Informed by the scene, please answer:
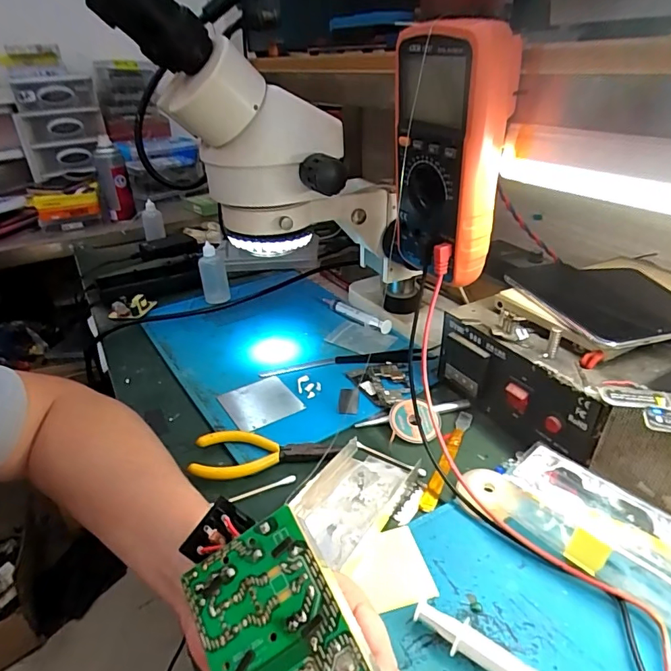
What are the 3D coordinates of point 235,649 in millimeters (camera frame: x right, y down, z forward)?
(-40, 125, 185)

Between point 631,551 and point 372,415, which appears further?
point 372,415

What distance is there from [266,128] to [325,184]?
0.208 feet

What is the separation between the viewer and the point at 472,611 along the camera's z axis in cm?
28.3

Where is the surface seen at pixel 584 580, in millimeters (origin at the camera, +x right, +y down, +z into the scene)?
(157, 155, 294)

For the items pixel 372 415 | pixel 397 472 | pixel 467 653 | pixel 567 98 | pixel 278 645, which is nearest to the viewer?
pixel 278 645

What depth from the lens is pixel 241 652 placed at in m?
0.184

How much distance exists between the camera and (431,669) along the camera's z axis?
0.257 metres

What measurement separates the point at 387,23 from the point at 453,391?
386 mm

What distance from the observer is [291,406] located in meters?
0.465

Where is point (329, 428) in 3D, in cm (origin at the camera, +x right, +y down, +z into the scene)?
(-0.6, 8.5, 42.8)

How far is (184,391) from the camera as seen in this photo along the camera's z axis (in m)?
0.482

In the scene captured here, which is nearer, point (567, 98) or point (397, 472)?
point (567, 98)

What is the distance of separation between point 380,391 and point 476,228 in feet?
0.613

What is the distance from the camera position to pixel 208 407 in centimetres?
46.1

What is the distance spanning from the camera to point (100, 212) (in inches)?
35.12

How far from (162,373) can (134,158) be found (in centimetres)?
63.2

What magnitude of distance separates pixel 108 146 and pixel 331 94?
51.5 centimetres

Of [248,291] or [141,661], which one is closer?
[248,291]

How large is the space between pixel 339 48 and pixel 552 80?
0.301m

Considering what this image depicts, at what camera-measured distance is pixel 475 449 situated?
40.6 centimetres

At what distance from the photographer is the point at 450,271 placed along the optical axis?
1.242ft

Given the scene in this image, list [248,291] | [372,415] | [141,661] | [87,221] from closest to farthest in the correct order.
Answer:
1. [372,415]
2. [248,291]
3. [87,221]
4. [141,661]
